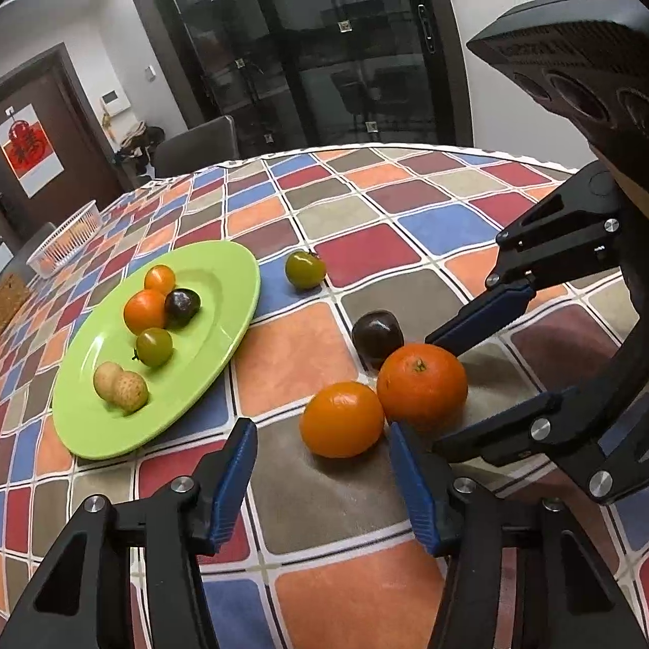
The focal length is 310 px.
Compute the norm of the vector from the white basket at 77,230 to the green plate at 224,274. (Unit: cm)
Just about 68.4 centimeters.
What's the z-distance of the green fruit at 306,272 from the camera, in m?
That's 0.204 meters.
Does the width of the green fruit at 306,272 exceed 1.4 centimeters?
Yep
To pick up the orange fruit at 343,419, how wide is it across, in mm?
It measures about 35 millimeters.
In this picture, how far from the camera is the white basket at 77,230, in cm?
57.6 centimeters, roughly.
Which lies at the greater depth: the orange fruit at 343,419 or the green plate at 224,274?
The green plate, by depth.
